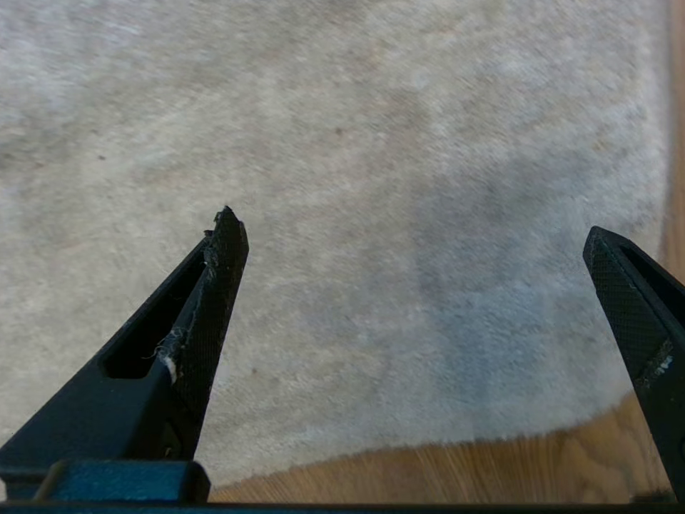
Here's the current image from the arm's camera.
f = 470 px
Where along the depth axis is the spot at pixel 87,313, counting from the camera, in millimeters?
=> Roughly 368 millimeters.
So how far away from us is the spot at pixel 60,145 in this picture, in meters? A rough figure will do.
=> Roughly 0.32 meters.
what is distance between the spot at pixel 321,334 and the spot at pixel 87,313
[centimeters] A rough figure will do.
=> Roughly 18 centimeters.
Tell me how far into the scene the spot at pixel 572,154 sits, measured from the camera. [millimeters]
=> Roughly 311 millimeters.
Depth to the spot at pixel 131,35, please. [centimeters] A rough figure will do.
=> Roughly 29 centimeters.
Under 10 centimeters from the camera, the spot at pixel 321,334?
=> No.
